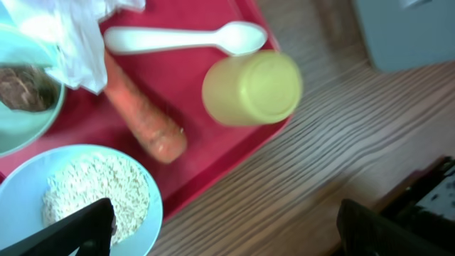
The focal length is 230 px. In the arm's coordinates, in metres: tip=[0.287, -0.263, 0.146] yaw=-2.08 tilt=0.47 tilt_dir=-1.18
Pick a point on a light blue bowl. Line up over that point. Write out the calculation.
Light blue bowl: at (24, 187)
Going straight down, the gripper lands at: (186, 153)
Offset right in the image ~ -0.129 m
Offset up in the image ~ -0.023 m
Image right, in the arm's axes = (cos(yaw), sin(yaw)) = (cos(-2.08), sin(-2.08)) = (-0.487, -0.873)
Image up, in the arm's axes = (-sin(yaw), cos(yaw)) = (0.873, -0.487)
Move = offset right * image right + offset up * image up = -0.129 * (-0.487, -0.873) + (-0.023) * (0.873, -0.487) = (0.043, 0.124) m
New position = tip + move = (0.287, -0.263) + (0.043, 0.124) = (0.330, -0.139) m
Distance to move = sqrt(0.043**2 + 0.124**2) = 0.131 m
Lined up before the move (within 0.02 m)? 0.131 >= 0.02, so no
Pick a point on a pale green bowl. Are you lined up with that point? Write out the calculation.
Pale green bowl: at (24, 125)
Going straight down, the gripper lands at: (186, 153)
Offset right in the image ~ -0.136 m
Offset up in the image ~ 0.026 m
Image right, in the arm's axes = (cos(yaw), sin(yaw)) = (cos(-2.08), sin(-2.08)) = (-0.487, -0.873)
Image up, in the arm's axes = (-sin(yaw), cos(yaw)) = (0.873, -0.487)
Move = offset right * image right + offset up * image up = -0.136 * (-0.487, -0.873) + 0.026 * (0.873, -0.487) = (0.089, 0.106) m
New position = tip + move = (0.287, -0.263) + (0.089, 0.106) = (0.376, -0.157) m
Distance to move = sqrt(0.089**2 + 0.106**2) = 0.138 m
Lined up (within 0.02 m)? 0.138 >= 0.02, so no
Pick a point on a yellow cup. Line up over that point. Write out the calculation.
Yellow cup: at (253, 82)
Going straight down, the gripper lands at: (186, 153)
Offset right in the image ~ 0.042 m
Offset up in the image ~ 0.061 m
Image right, in the arm's axes = (cos(yaw), sin(yaw)) = (cos(-2.08), sin(-2.08)) = (-0.487, -0.873)
Image up, in the arm's axes = (-sin(yaw), cos(yaw)) = (0.873, -0.487)
Move = offset right * image right + offset up * image up = 0.042 * (-0.487, -0.873) + 0.061 * (0.873, -0.487) = (0.033, -0.066) m
New position = tip + move = (0.287, -0.263) + (0.033, -0.066) = (0.320, -0.329) m
Distance to move = sqrt(0.033**2 + (-0.066)**2) = 0.074 m
Lined up before the move (within 0.02 m)? 0.074 >= 0.02, so no
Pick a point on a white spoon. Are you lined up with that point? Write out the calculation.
White spoon: at (239, 38)
Going straight down, the gripper lands at: (186, 153)
Offset right in the image ~ 0.057 m
Offset up in the image ~ 0.115 m
Image right, in the arm's axes = (cos(yaw), sin(yaw)) = (cos(-2.08), sin(-2.08)) = (-0.487, -0.873)
Image up, in the arm's axes = (-sin(yaw), cos(yaw)) = (0.873, -0.487)
Move = offset right * image right + offset up * image up = 0.057 * (-0.487, -0.873) + 0.115 * (0.873, -0.487) = (0.073, -0.106) m
New position = tip + move = (0.287, -0.263) + (0.073, -0.106) = (0.360, -0.369) m
Distance to move = sqrt(0.073**2 + (-0.106)**2) = 0.129 m
Lined up (within 0.02 m)? 0.129 >= 0.02, so no
